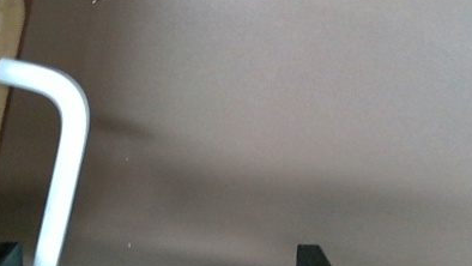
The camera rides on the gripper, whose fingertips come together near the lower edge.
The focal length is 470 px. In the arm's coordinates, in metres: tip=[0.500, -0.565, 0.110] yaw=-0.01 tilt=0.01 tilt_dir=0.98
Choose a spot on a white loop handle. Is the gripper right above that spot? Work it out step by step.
White loop handle: pixel (62, 151)
Spot straight below the gripper: (172, 171)
Offset right in the image ≈ -0.029 m
Offset up in the image ≈ 0.044 m
Image right, in the arm's axes = (cos(yaw), sin(yaw)) = (cos(-0.01), sin(-0.01)) = (1.000, -0.010)
Image up, in the arm's axes = (-sin(yaw), cos(yaw)) = (0.010, 1.000)
Move = offset right × image right + offset up × image up = -0.029 × (1.000, -0.010) + 0.044 × (0.010, 1.000) = (-0.029, 0.044) m
Target = tip + move = (0.500, -0.565) + (-0.029, 0.044) = (0.471, -0.521) m
Length of the move = √((-0.029)² + 0.044²) = 0.053 m
Lined up (within 0.02 m)? 0.053 ≥ 0.02, so no
